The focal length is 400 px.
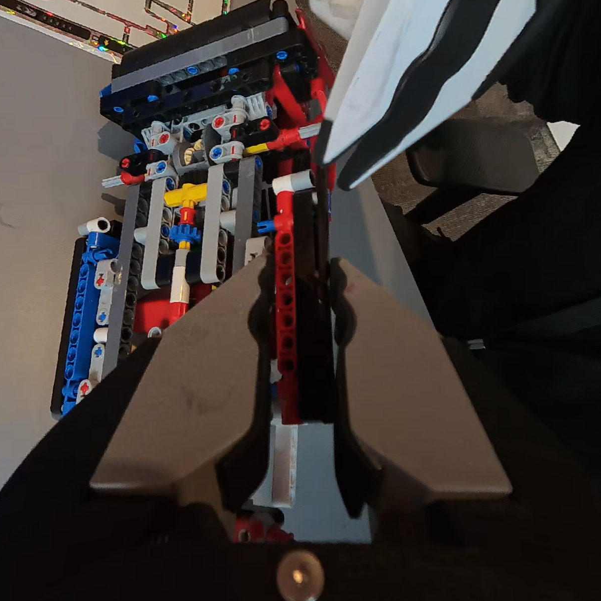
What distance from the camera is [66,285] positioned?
0.214 meters

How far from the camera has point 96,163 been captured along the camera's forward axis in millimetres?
237

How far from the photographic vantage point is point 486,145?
0.484m

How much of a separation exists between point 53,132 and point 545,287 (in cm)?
33.5

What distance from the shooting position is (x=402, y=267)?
0.341m

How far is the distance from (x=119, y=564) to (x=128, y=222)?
0.557 ft

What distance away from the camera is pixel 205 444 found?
71 mm

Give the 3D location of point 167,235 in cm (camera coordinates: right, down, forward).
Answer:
(-6.2, -3.1, 18.8)

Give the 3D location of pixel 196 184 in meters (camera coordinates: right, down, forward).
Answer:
(-0.050, -0.056, 0.191)

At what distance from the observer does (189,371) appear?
0.085 metres

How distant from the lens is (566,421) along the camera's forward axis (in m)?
0.273

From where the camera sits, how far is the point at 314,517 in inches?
9.82

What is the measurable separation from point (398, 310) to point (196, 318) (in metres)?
0.052

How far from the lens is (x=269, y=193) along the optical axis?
17.8cm

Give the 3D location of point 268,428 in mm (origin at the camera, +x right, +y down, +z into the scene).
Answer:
(-6, 25, 79)
